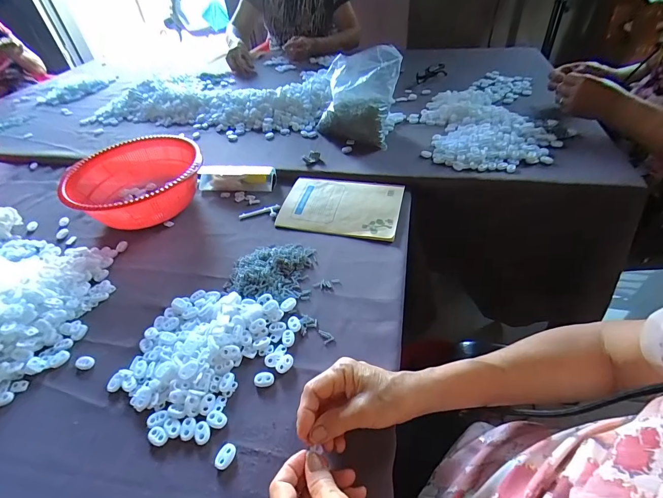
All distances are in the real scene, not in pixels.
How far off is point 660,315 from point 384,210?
1.244 ft

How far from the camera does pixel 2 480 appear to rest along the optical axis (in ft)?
1.118

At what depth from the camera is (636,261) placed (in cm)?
71.1

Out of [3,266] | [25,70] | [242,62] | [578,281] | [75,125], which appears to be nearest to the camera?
[3,266]

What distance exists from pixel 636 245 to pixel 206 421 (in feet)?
2.698

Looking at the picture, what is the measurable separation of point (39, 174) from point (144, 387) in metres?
0.754

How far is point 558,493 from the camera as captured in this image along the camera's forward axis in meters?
0.226

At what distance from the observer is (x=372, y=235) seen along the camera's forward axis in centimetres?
55.8

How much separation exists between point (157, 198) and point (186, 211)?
0.090 m

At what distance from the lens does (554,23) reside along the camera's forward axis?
2.021 m

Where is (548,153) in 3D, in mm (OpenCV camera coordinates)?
(426, -187, 664)

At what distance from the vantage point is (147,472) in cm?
33.4

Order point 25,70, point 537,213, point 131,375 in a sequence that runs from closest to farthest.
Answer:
point 131,375
point 537,213
point 25,70

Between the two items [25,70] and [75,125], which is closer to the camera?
[75,125]

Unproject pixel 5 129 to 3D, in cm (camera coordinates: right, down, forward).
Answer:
(-99.5, -36.4, 103.4)

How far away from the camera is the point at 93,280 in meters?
0.533

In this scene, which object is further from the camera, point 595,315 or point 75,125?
point 75,125

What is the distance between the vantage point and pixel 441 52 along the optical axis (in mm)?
1257

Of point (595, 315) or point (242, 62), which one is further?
point (242, 62)

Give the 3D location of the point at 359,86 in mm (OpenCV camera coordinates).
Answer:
(61, -353, 735)

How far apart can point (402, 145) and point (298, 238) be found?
34.9cm

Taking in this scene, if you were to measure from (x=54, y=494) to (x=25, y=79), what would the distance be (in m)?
1.880

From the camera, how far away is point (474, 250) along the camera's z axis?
766 mm
